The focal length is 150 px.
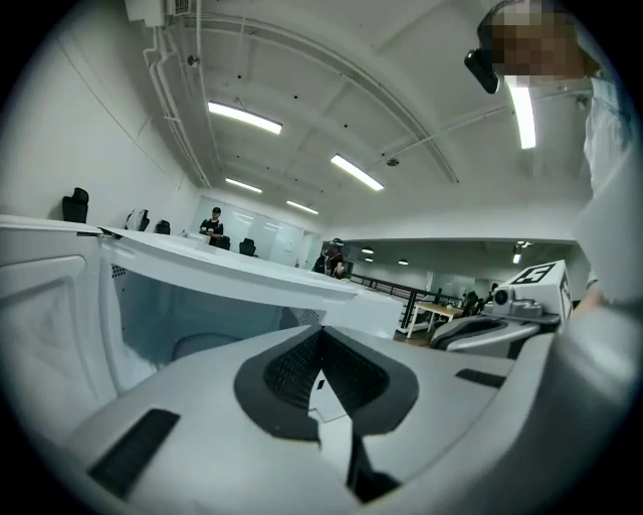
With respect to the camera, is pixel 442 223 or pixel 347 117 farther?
pixel 442 223

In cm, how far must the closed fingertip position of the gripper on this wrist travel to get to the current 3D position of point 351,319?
12.3

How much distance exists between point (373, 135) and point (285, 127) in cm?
180.5

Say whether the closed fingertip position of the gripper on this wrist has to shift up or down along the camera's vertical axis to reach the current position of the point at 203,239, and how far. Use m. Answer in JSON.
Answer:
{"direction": "up", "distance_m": 0.301}

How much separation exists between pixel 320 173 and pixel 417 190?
265.1 cm

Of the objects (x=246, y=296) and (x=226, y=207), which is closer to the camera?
(x=246, y=296)

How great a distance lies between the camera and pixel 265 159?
154.10 inches

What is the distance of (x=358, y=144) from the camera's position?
8.787 ft

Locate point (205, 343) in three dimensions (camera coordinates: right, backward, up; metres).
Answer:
(-0.255, -0.258, -0.195)

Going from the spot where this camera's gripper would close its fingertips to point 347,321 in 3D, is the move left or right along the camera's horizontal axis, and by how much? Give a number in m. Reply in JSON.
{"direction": "right", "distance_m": 0.031}

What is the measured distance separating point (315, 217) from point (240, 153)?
339.5 cm

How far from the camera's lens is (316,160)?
355.5 centimetres

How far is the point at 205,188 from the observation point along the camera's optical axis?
442.4cm

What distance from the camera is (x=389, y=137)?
225.3cm

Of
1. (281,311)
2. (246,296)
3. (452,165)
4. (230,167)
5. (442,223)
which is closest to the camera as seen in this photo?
(246,296)

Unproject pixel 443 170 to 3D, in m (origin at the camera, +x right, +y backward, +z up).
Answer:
(2.302, -2.189, 1.598)

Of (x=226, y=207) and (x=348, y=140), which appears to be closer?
(x=348, y=140)

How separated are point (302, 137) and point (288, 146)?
550mm

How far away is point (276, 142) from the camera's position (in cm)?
313.1

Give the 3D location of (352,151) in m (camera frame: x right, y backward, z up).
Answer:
(0.675, -2.941, 2.290)

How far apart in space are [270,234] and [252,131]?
130.34 inches

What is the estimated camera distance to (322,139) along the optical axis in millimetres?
2804

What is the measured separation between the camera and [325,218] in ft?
19.088

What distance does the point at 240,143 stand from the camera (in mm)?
3247

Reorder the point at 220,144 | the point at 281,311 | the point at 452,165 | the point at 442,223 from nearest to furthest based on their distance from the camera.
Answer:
the point at 281,311, the point at 452,165, the point at 442,223, the point at 220,144

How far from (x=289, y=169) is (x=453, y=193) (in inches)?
169.87

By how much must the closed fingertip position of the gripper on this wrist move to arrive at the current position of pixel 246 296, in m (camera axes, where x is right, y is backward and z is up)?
(-0.096, -0.055, 0.005)
